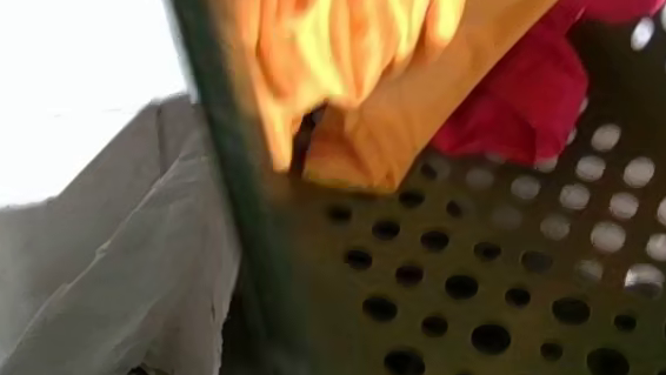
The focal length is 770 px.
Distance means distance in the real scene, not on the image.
the spot at pixel (638, 127) to the spot at pixel (320, 191) dist ... 15.1cm
the spot at pixel (51, 41) compared to the spot at pixel (638, 127), nearer ... The spot at pixel (638, 127)
the spot at pixel (320, 191) depth estimate ... 36.1cm
the spot at pixel (647, 112) depth (from camera) ... 33.8cm
distance the spot at pixel (33, 212) to the spot at pixel (433, 252) ... 25.8cm
depth at the spot at pixel (433, 252) ... 33.4cm
more remote of the spot at pixel (503, 256) and the spot at pixel (33, 212) ... The spot at pixel (33, 212)
